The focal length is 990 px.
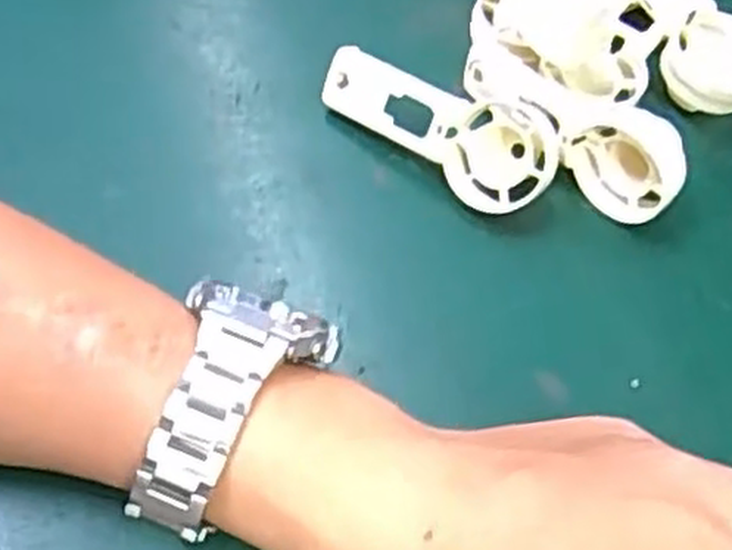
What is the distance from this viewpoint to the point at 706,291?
1.168 feet

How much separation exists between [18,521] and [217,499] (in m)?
0.09

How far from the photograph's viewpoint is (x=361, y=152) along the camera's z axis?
378 millimetres

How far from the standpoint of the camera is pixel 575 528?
247mm

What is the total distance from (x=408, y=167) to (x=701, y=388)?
13.0 centimetres

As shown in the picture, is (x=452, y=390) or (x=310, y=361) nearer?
(x=310, y=361)

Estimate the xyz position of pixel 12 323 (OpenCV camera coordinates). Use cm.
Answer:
(-9.9, 1.4, 27.5)

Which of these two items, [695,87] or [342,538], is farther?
[695,87]

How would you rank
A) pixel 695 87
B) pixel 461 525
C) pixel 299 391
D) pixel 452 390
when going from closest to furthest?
pixel 461 525, pixel 299 391, pixel 452 390, pixel 695 87

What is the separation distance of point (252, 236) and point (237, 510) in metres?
0.12

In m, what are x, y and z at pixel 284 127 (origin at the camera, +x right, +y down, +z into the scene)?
(-0.032, -0.057, 0.384)

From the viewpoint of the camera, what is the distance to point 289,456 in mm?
267

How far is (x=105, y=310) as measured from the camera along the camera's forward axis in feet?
0.92

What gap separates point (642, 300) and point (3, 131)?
0.25m

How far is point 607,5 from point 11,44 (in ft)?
0.77

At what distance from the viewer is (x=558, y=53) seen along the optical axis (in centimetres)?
36.6

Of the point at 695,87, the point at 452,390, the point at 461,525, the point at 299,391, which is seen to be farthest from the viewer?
the point at 695,87

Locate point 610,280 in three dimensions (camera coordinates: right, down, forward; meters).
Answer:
(0.087, 0.002, 0.357)

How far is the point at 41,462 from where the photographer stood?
11.42 inches

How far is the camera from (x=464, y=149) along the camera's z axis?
0.36 metres

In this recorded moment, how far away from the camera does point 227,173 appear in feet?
1.23

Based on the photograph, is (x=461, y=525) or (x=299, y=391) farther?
(x=299, y=391)

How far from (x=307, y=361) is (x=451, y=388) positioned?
67mm
